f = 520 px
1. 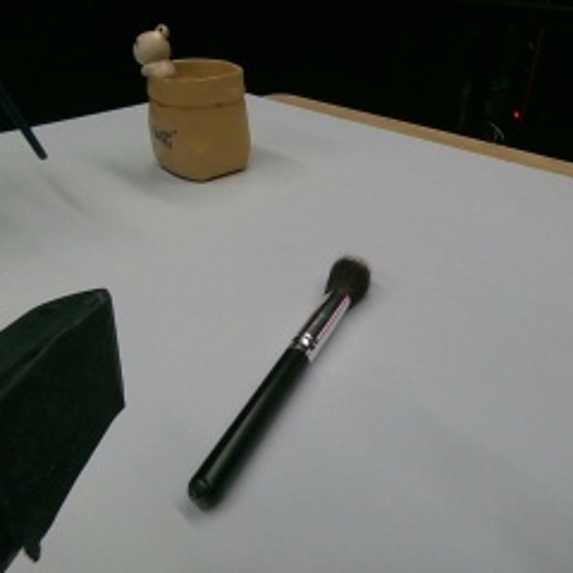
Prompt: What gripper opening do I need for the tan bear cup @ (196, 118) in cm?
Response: Approx. 7.5 cm.

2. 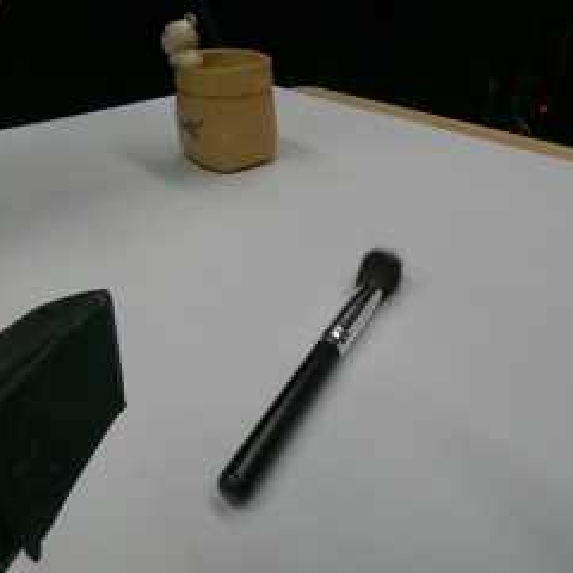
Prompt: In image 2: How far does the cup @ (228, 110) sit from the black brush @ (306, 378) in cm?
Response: Approx. 25.1 cm.

